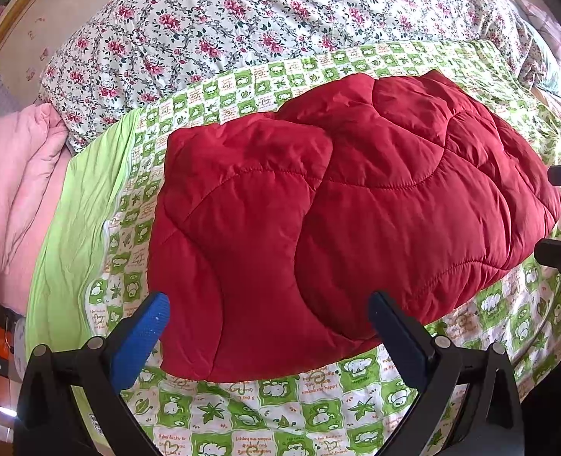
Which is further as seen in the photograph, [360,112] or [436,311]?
[360,112]

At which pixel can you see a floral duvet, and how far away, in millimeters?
(211, 37), 384 millimeters

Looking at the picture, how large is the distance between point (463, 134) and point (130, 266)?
463 mm

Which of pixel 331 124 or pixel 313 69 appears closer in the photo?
pixel 331 124

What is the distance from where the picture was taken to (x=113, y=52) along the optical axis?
33.1 cm

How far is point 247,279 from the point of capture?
16.9cm

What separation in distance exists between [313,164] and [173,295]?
0.542 ft

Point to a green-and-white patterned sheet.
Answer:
(264, 424)

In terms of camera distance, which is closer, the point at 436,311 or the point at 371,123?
the point at 436,311

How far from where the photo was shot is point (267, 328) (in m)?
0.155

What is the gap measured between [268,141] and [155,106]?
437mm

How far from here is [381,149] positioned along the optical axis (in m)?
0.182

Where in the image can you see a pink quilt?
(8,186)

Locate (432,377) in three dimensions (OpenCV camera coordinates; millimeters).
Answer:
(44, 43, 47)

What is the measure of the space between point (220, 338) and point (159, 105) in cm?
55.4

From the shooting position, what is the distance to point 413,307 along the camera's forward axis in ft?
0.456

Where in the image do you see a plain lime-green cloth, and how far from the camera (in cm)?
(77, 217), 41.8 cm

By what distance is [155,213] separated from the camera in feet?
0.773

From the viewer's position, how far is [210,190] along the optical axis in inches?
8.41

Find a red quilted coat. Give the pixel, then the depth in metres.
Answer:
(341, 217), 0.168 metres

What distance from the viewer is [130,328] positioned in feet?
0.220

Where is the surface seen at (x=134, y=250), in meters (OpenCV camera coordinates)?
(-0.229, 0.036, 0.321)
